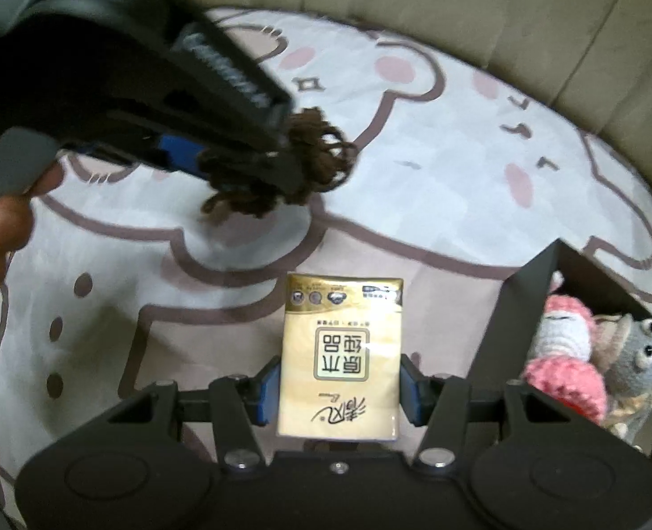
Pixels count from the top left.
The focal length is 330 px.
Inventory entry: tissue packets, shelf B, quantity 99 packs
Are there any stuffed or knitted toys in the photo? Yes, there are.
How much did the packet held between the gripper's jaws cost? The photo can't tell us what the packet cost.
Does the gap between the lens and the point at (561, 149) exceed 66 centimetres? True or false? false
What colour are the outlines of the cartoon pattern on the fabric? The outlines are brown.
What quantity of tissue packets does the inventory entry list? 99 packs
